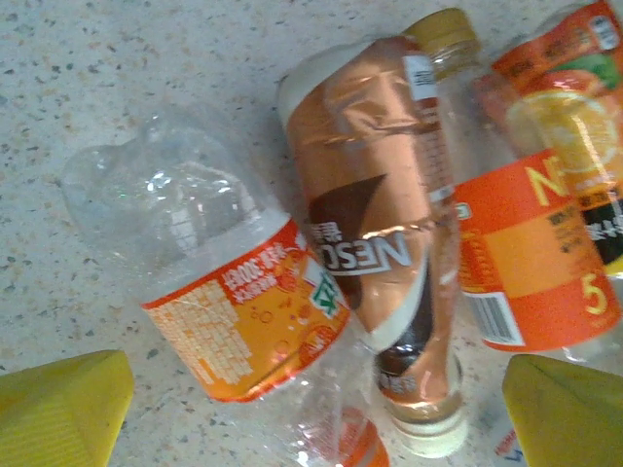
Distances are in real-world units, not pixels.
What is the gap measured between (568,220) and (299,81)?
0.390 feet

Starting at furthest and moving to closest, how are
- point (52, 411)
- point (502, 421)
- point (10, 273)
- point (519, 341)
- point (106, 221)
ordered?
point (502, 421)
point (519, 341)
point (10, 273)
point (106, 221)
point (52, 411)

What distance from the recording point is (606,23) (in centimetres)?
16.2

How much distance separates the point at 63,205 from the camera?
0.140 meters

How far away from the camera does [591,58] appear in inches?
6.36

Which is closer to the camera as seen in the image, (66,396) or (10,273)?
(66,396)

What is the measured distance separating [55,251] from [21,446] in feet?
0.308

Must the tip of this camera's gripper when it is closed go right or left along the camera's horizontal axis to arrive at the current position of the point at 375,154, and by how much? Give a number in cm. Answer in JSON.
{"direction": "right", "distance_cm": 1.9}

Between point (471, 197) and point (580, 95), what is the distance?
70mm

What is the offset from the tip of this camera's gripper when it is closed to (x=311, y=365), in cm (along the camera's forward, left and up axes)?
(2.3, 0.1, -0.6)

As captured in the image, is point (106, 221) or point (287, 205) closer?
point (106, 221)

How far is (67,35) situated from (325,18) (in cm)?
11.3

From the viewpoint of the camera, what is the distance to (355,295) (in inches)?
5.46

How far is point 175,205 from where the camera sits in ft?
0.328

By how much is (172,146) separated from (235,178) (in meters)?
0.018

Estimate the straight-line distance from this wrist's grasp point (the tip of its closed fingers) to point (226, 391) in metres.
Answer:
0.038

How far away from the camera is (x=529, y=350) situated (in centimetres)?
15.6

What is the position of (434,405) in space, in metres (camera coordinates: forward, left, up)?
(0.154, -0.050, -0.070)

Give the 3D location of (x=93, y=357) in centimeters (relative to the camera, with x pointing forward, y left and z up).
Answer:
(8.4, 4.9, -2.8)

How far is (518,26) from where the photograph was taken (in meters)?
0.236

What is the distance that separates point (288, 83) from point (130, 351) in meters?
0.115

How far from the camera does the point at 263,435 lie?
0.411 feet

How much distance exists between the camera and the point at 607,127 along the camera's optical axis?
6.62 inches

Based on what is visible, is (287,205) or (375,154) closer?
(375,154)

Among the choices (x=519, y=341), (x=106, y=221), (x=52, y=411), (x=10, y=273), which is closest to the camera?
(x=52, y=411)

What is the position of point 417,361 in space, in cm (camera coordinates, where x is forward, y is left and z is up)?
(14.5, -4.1, -4.9)

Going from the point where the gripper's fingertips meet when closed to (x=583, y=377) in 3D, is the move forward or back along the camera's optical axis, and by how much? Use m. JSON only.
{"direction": "back", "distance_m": 0.017}
